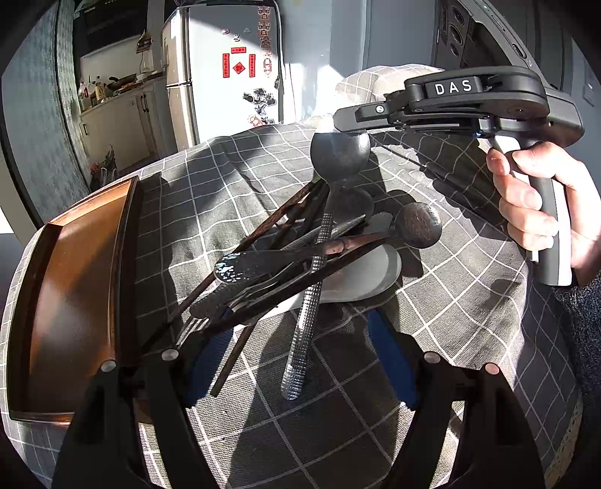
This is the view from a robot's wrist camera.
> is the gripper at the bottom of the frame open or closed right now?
Open, jaws apart
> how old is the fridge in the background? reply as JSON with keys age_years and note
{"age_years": null, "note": "can't tell the fridge's age from a photo"}
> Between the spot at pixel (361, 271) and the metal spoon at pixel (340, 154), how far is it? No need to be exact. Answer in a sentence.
From the metal spoon at pixel (340, 154) to the spot at pixel (361, 271) it is 88 mm.
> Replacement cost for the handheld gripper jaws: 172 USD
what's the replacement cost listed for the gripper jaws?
172 USD
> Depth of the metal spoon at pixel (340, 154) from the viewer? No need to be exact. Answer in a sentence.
The camera sees the metal spoon at pixel (340, 154) at a depth of 163 mm.
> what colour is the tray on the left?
The tray is brown.
